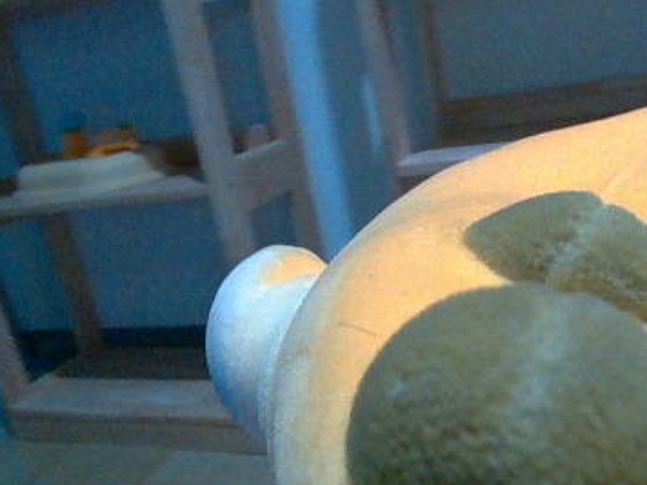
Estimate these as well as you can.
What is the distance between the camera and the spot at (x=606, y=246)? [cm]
7.0 centimetres
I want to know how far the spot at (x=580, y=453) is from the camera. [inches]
2.2 inches
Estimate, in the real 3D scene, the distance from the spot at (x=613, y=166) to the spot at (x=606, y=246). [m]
0.060 metres
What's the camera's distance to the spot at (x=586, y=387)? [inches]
2.3 inches
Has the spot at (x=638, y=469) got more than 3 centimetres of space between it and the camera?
yep
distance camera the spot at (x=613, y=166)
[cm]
12.4 centimetres
